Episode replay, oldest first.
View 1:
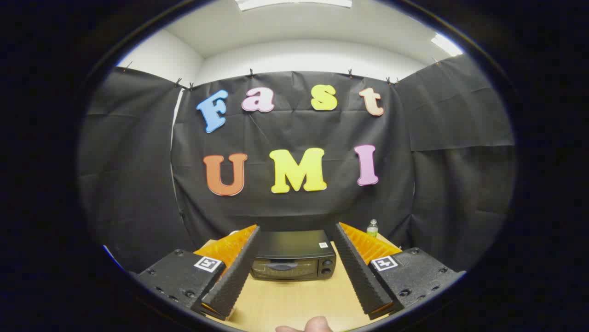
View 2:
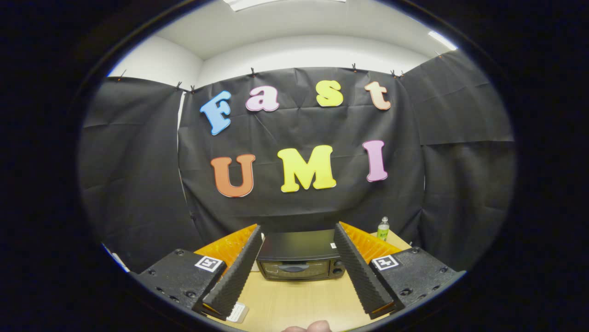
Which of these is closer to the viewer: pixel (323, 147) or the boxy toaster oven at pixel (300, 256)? the boxy toaster oven at pixel (300, 256)
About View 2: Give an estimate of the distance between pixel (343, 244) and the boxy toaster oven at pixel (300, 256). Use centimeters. 38.8 cm
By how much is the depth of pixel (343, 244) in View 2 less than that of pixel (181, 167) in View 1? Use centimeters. 68.7 cm
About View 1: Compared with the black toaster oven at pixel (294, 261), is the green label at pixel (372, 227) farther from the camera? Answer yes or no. yes
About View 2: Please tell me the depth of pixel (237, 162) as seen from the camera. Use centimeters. 87.0 cm
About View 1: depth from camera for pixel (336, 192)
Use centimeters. 90.5 cm
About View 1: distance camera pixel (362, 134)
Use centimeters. 94.4 cm
